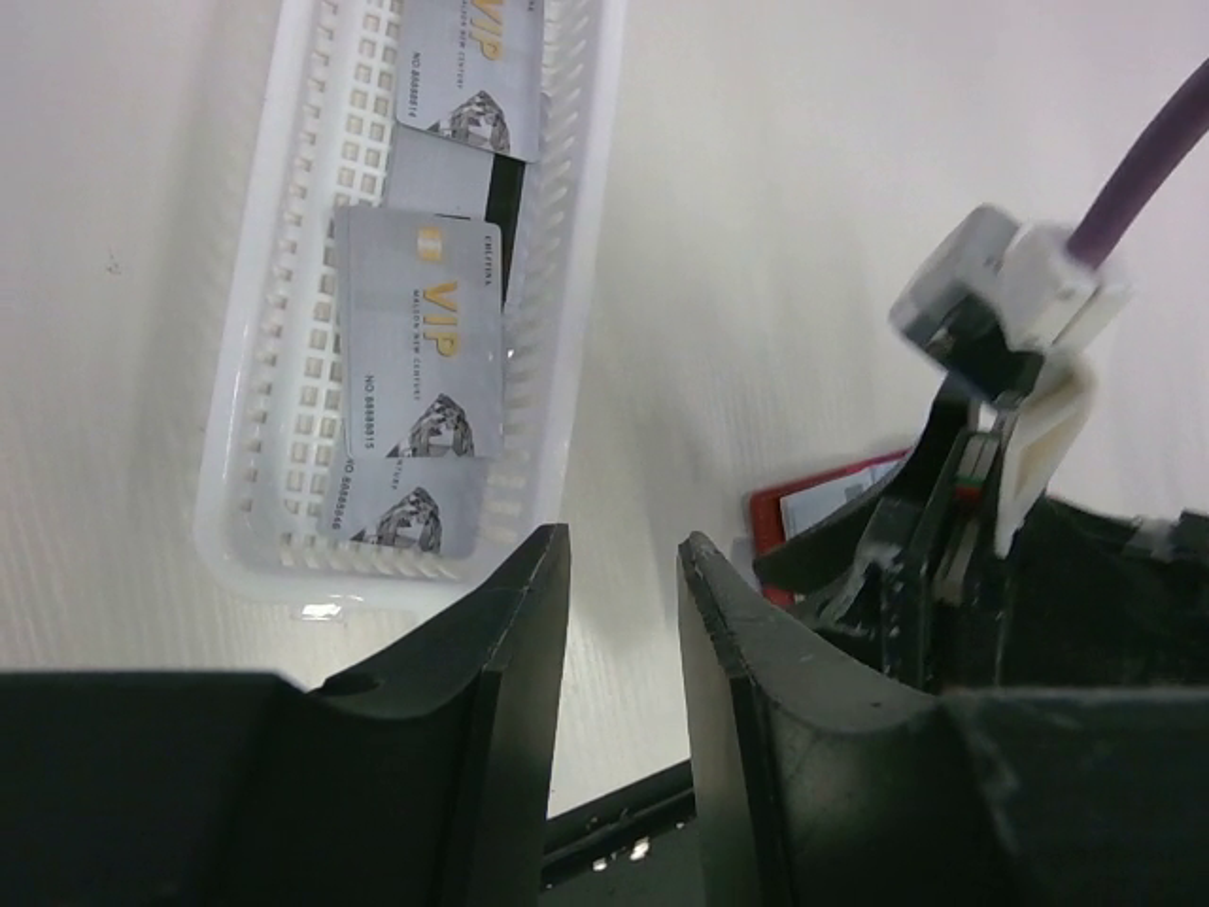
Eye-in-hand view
Up or down in the image: which way must the white slotted tray at [329, 99] move to reach the grey credit card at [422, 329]?
Options: up | down
=> down
Determine whether the grey credit card must move left or right to become horizontally centred in the image.
Options: left | right
=> right
Please say whether the grey credit card is too wide for gripper fingers that open to 5 inches.
Options: No | Yes
=> No
